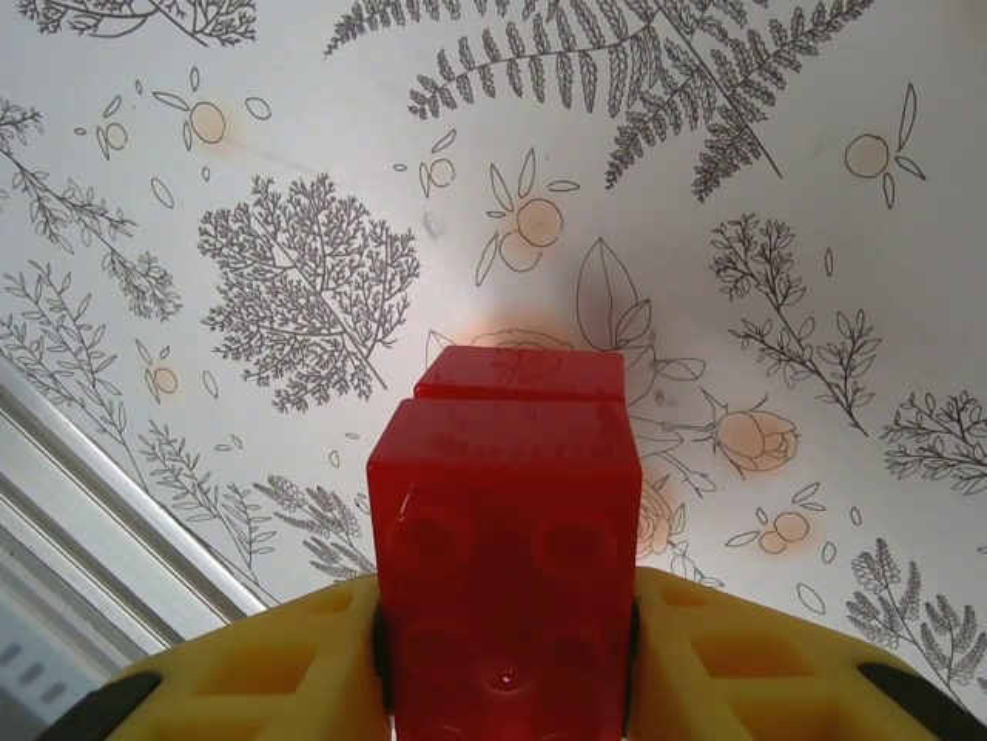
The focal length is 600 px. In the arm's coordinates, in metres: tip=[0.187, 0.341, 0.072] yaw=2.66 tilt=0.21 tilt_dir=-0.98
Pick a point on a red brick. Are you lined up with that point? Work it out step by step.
Red brick: pixel (505, 525)
Spot straight below the gripper: (505, 599)
Gap right in the picture ≈ 0.002 m
Gap up in the picture ≈ 0.022 m
Picture right, in the arm's axes = (cos(yaw), sin(yaw)) = (cos(2.66), sin(2.66)) = (-0.886, 0.463)
Picture up, in the arm's axes = (-sin(yaw), cos(yaw)) = (-0.463, -0.886)
Move = gap right · picture right + gap up · picture up = 0.002 · (-0.886, 0.463) + 0.022 · (-0.463, -0.886) = (-0.012, -0.019) m
New position = tip + move = (0.187, 0.341) + (-0.012, -0.019) = (0.175, 0.322) m
Length of the move = √((-0.012)² + (-0.019)²) = 0.022 m
Lined up (within 0.02 m)? 0.022 ≥ 0.02, so no
